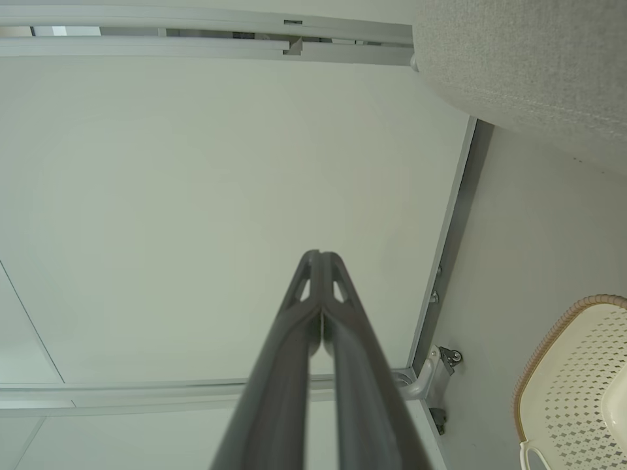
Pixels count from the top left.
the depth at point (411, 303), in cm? The camera is 98.9cm from point (411, 303).
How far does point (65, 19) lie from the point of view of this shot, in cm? It's about 57.5cm away.
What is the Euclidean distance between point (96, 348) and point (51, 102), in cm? Close to 71.7cm.
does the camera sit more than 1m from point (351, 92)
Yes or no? No.
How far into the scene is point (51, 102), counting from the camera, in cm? It's 64.3cm away.
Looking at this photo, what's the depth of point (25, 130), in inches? I'd say 26.1in.
